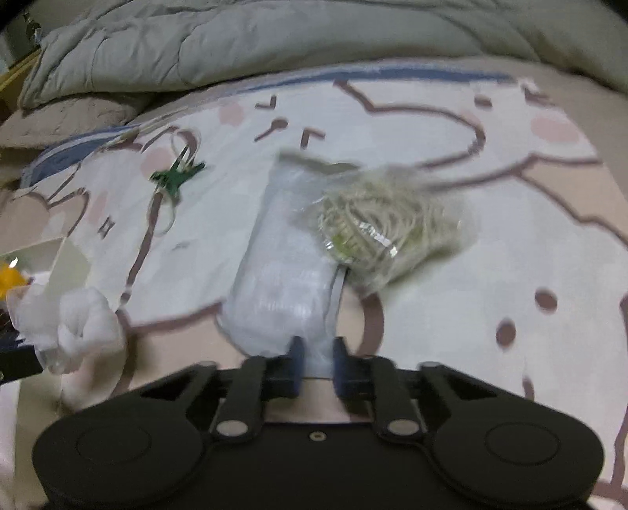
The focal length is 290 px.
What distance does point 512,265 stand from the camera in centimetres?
17.6

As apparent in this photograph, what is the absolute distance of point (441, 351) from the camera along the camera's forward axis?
0.157 metres

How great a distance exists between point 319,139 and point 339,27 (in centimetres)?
30.2

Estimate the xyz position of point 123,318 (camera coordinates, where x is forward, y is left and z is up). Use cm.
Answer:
(20.2, 16.4, -3.9)

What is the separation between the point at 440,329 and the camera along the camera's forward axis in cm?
16.4

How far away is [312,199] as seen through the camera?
198 millimetres

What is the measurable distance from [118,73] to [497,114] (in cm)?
62.0

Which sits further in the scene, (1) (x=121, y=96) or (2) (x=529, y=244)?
(1) (x=121, y=96)

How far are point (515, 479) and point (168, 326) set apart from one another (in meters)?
0.214

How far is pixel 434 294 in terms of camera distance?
0.579ft

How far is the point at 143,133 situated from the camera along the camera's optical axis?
0.308 metres

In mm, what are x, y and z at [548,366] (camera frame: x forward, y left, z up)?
(136, -145, -60)

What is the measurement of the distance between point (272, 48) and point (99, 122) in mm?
361

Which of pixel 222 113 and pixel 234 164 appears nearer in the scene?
pixel 234 164

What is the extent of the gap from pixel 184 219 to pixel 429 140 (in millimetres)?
243

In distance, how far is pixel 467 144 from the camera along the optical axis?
243 millimetres

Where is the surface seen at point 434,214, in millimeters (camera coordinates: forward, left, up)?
(175, -74, 37)

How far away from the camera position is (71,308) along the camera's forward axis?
0.124 metres

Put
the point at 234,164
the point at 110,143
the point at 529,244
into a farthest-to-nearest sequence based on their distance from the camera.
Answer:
the point at 110,143 → the point at 234,164 → the point at 529,244

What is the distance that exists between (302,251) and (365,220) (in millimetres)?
44

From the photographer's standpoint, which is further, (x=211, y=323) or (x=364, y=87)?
(x=364, y=87)

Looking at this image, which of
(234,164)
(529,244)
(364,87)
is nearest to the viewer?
(529,244)

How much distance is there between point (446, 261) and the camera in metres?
0.187
